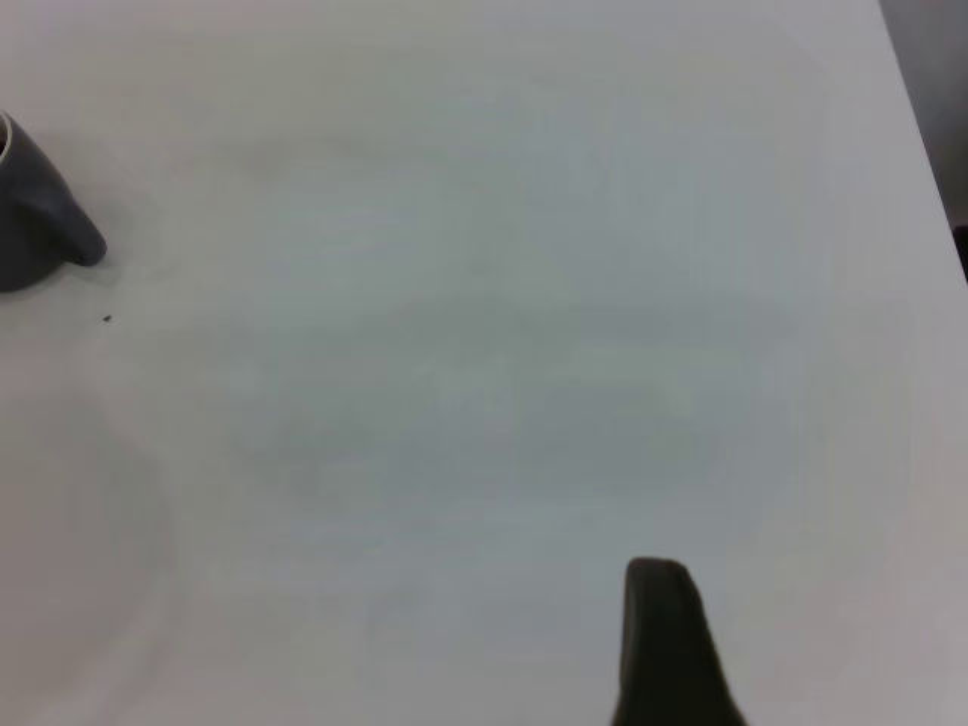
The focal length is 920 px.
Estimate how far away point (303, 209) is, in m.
0.594
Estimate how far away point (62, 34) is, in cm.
67.8
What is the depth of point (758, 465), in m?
0.502
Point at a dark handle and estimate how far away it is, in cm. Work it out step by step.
Pixel: (79, 241)
Opposite edges: (36, 189), (97, 263)
Apparent size = √((97 - 36)² + (263 - 189)²) = 96 px
Real size ≈ 6.0 cm
Distance = focal length × real size / apparent size = 920 × 6.0 / 96 = 57.5 cm
